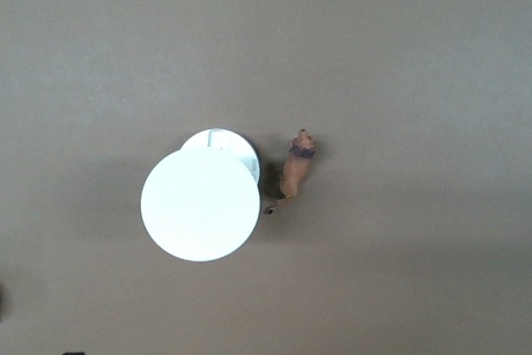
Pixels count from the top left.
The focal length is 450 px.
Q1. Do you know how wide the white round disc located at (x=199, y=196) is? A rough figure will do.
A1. Roughly 0.11m.

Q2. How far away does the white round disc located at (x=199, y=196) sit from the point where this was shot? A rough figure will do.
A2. The camera is 0.44m from the white round disc located at (x=199, y=196).

